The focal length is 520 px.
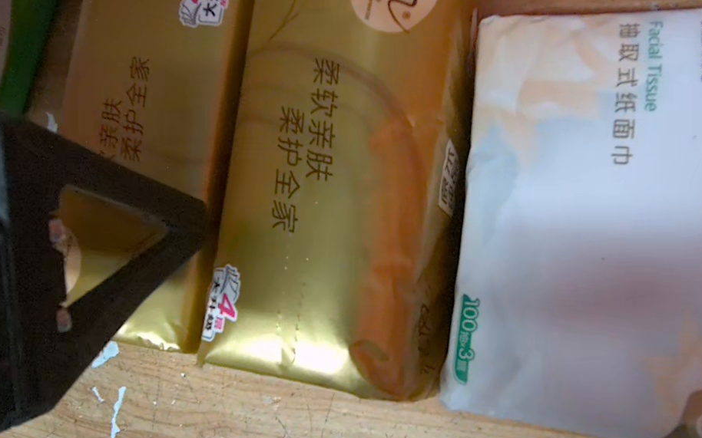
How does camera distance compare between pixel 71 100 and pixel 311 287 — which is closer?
pixel 311 287

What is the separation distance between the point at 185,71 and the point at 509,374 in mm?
164

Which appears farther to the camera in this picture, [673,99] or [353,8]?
[353,8]

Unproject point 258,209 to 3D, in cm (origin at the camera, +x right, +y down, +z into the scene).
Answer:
(-3.2, -0.2, 18.3)

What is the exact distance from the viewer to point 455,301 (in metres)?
0.18

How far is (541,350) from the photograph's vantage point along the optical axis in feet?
0.52

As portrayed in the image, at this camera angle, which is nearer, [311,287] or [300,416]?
[311,287]

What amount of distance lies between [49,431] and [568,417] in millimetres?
282

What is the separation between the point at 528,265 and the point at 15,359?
0.488ft

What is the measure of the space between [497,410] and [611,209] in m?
0.07

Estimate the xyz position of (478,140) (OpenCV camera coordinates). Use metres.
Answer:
(0.045, -0.025, 0.183)

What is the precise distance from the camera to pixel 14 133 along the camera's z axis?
0.13 metres

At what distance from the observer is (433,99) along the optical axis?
0.18 metres

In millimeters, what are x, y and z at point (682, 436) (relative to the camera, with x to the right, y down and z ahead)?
(96, 59, 141)

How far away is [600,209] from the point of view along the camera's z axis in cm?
16.2

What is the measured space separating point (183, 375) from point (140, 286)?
119 millimetres

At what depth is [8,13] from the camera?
33.2 cm

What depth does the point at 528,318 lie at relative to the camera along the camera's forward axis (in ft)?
0.53

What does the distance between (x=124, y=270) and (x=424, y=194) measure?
0.10 meters

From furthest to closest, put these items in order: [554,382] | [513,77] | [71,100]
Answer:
[71,100], [513,77], [554,382]

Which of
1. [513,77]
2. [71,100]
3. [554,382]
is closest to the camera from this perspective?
[554,382]

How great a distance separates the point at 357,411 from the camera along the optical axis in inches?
9.17

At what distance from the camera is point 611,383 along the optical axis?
15.0 centimetres
